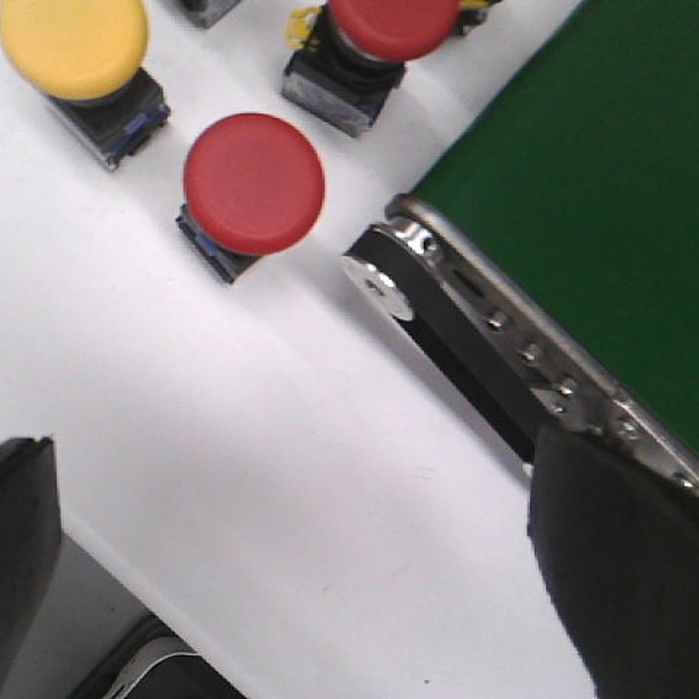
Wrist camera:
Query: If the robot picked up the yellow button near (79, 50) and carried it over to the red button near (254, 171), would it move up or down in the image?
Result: down
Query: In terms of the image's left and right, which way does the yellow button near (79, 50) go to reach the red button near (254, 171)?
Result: right
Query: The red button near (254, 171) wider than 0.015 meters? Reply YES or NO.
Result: YES
